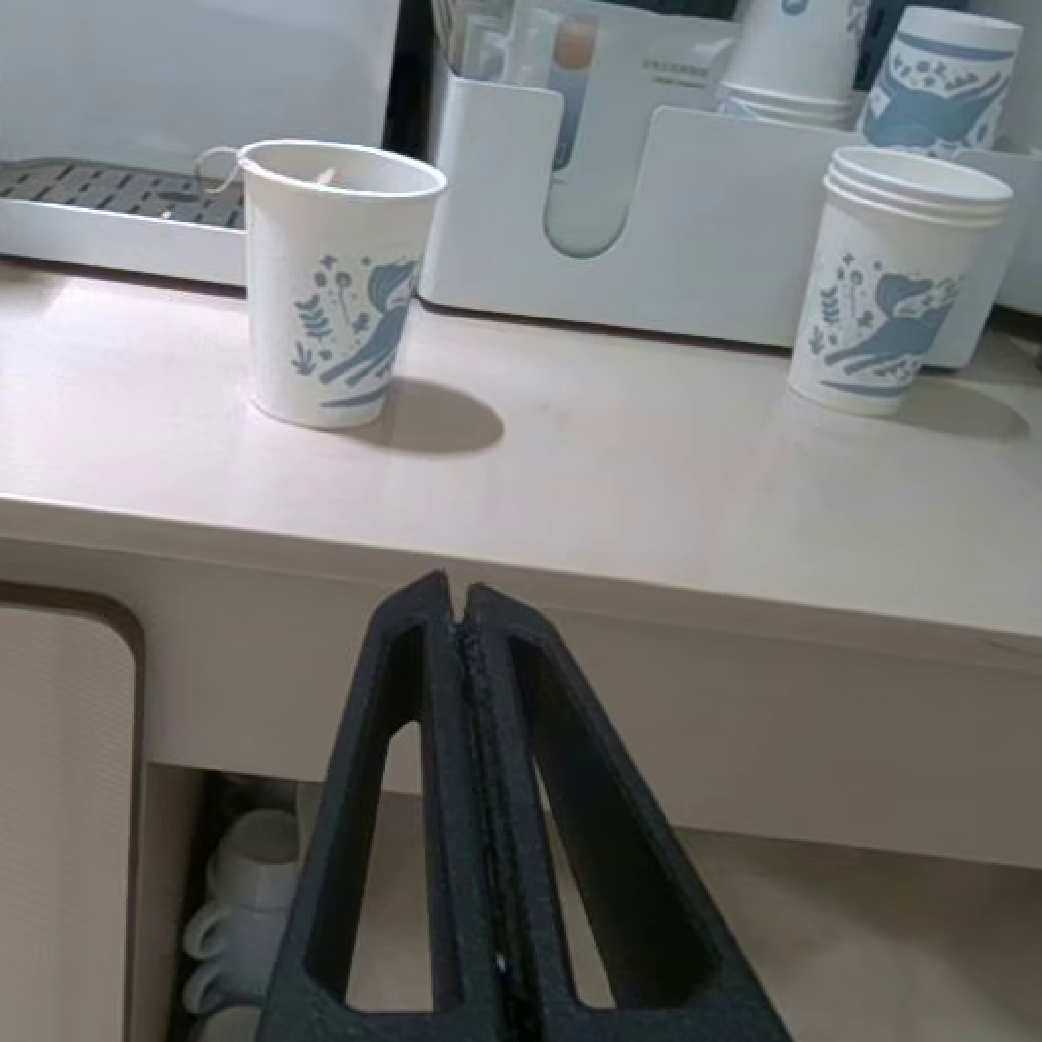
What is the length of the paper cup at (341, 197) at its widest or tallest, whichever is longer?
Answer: 0.108 m.
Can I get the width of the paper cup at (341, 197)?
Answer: 0.060 m.
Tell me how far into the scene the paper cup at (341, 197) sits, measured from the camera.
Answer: 0.428 m.
